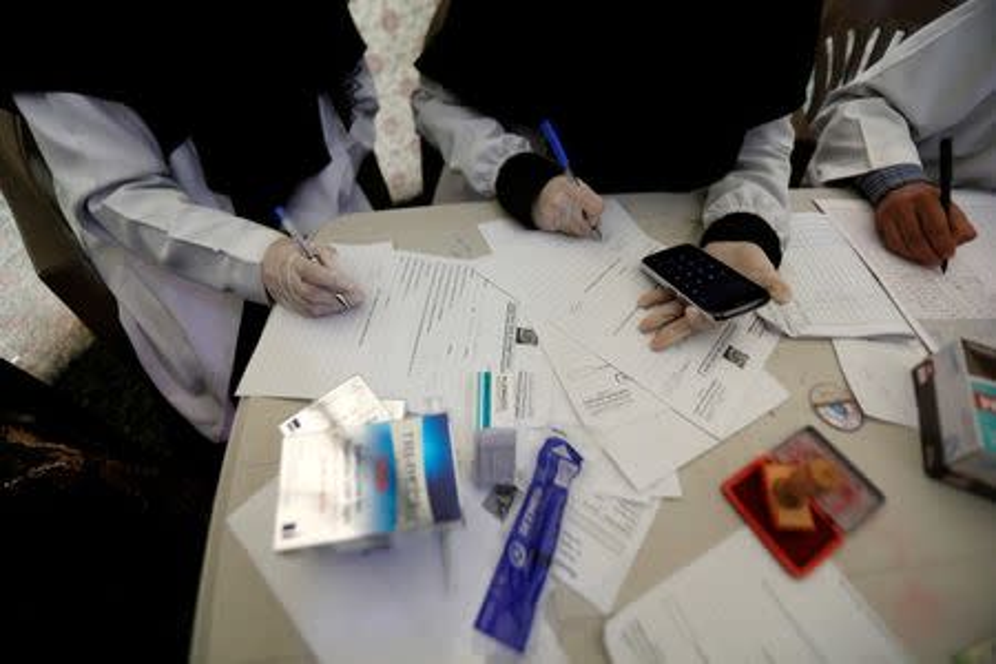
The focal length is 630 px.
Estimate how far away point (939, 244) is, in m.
0.689
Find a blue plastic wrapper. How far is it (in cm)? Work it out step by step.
Position in the image: (530, 547)
Endpoints: (499, 640), (563, 439)
Size in pixels = √((563 − 499)² + (640 − 439)²) = 211 px
Real size ≈ 15.8 cm
Depth = focal length × real size ÷ size in pixels = 630 × 15.8 ÷ 211 = 47.2 cm
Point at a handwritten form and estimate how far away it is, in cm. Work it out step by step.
Position in the image: (401, 339)
Endpoints: (257, 346), (527, 335)
Size in pixels = √((527 − 257)² + (346 − 335)²) = 270 px
Real size ≈ 25.6 cm
Depth = focal length × real size ÷ size in pixels = 630 × 25.6 ÷ 270 = 59.7 cm
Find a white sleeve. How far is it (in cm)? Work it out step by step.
Position in the image: (140, 195)
Endpoints: (16, 98), (264, 295)
Size in pixels = √((264 − 16)² + (295 − 98)²) = 317 px
Real size ≈ 33.9 cm
Depth = focal length × real size ÷ size in pixels = 630 × 33.9 ÷ 317 = 67.4 cm
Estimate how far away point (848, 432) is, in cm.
54.9
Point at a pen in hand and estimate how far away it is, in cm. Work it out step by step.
Position in the image: (946, 187)
Endpoints: (943, 273), (946, 138)
Size in pixels = √((946 − 943)² + (273 − 138)²) = 135 px
Real size ≈ 15.0 cm
Depth = focal length × real size ÷ size in pixels = 630 × 15.0 ÷ 135 = 70.0 cm
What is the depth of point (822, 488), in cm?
50.2
